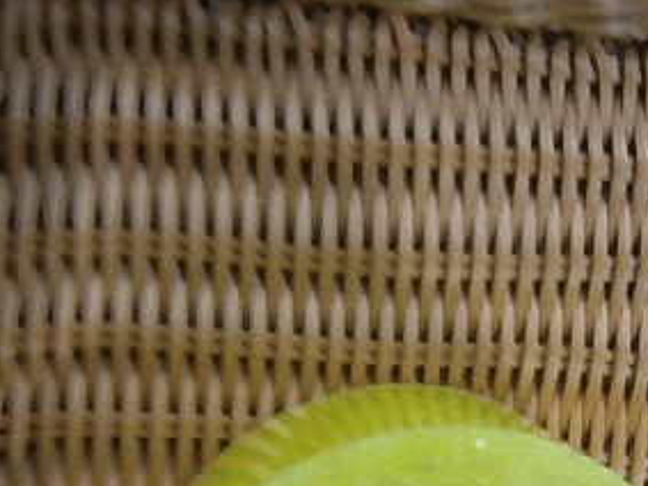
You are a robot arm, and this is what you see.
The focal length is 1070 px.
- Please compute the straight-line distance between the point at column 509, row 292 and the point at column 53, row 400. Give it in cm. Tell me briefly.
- roughly 10.0 centimetres
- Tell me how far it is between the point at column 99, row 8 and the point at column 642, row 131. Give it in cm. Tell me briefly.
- About 12.0 centimetres.
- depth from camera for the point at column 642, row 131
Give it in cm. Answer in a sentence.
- The point at column 642, row 131 sits about 23.8 centimetres away.
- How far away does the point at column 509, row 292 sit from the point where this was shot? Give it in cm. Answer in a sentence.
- The point at column 509, row 292 sits about 23.7 centimetres away.
